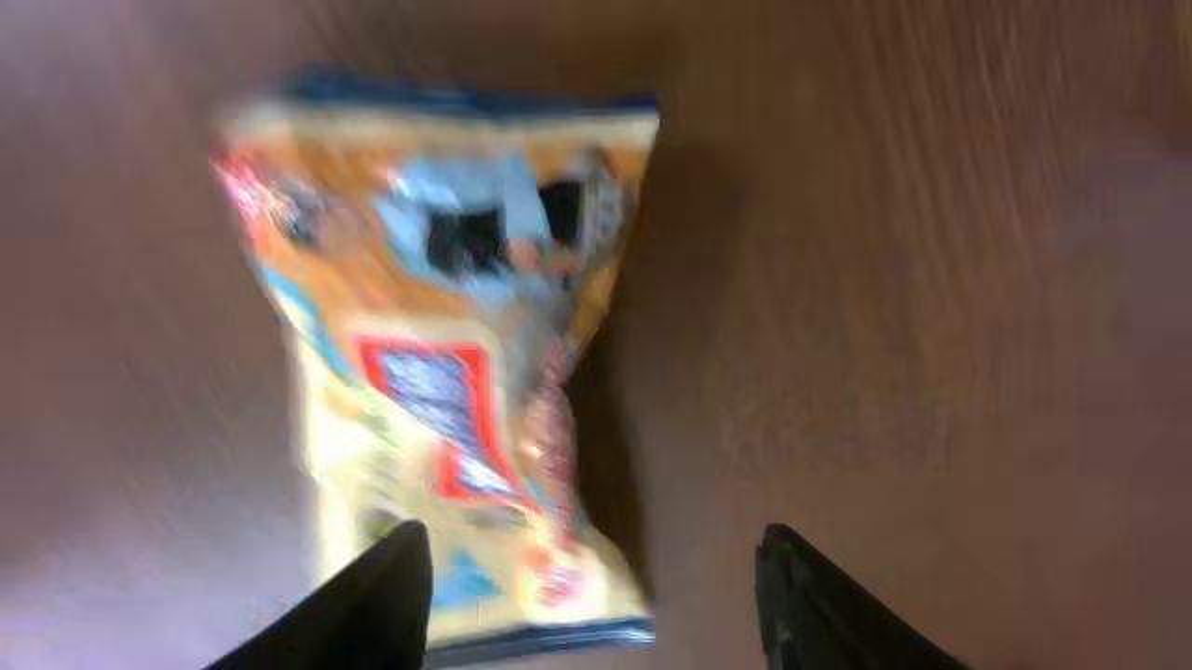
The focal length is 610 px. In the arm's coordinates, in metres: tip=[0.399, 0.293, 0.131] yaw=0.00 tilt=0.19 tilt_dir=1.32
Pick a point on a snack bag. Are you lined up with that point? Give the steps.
Snack bag: at (436, 203)
Where the gripper would land: (574, 338)
Offset right in the image ~ -0.037 m
Offset up in the image ~ 0.052 m
Image right, in the arm's axes = (cos(yaw), sin(yaw)) = (cos(0.00), sin(0.00)) = (1.000, 0.000)
Image up, in the arm's axes = (-sin(yaw), cos(yaw)) = (0.000, 1.000)
Move = offset right * image right + offset up * image up = -0.037 * (1.000, 0.000) + 0.052 * (0.000, 1.000) = (-0.037, 0.052) m
New position = tip + move = (0.399, 0.293) + (-0.037, 0.052) = (0.362, 0.345) m
Length of the move = sqrt((-0.037)**2 + 0.052**2) = 0.064 m
Lined up (within 0.02 m)? 0.064 >= 0.02, so no
